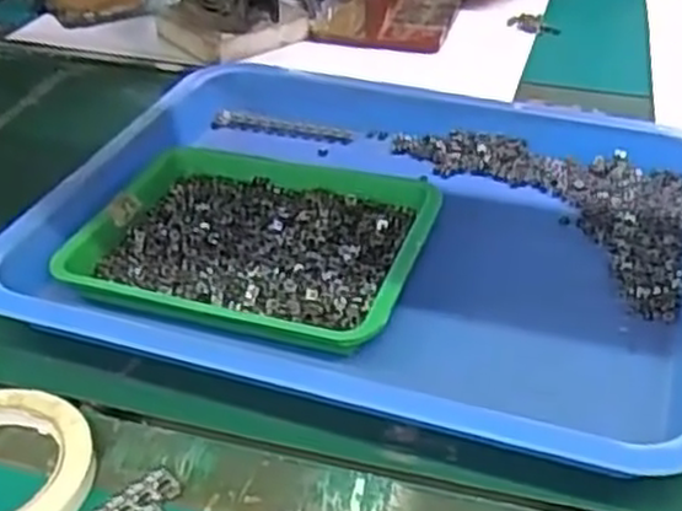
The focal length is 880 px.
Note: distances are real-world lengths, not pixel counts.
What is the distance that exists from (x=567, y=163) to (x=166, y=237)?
30.3cm

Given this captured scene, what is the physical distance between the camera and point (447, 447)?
18.27 inches

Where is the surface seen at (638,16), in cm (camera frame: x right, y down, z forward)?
(30.4, -24.4, 88.6)

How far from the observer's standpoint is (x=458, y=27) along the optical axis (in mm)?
882

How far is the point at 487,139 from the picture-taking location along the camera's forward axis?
0.693m

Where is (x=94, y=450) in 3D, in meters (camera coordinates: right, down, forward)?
(-0.125, 0.099, 0.453)

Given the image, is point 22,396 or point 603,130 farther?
point 603,130

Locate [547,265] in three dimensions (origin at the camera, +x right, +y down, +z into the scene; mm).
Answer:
(136, 7, 573)

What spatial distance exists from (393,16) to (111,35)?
294 millimetres

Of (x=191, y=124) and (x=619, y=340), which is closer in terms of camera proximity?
(x=619, y=340)

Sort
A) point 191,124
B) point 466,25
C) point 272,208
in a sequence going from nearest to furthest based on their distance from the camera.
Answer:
1. point 272,208
2. point 191,124
3. point 466,25

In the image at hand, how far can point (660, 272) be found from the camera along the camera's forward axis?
0.561 m

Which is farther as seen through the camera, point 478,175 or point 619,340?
point 478,175

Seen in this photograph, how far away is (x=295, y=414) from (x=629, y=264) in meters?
0.243

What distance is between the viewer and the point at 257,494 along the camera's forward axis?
1.433 ft

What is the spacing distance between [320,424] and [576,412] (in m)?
0.143

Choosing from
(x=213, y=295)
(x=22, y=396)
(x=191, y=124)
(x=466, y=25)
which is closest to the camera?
(x=22, y=396)

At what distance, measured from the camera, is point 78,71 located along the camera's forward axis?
0.856 meters

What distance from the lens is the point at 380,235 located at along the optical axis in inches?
23.01

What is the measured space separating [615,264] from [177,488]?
31.0cm

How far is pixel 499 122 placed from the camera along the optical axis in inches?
27.65

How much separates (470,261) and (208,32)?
412 mm

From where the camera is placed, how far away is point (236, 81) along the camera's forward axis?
0.771 metres
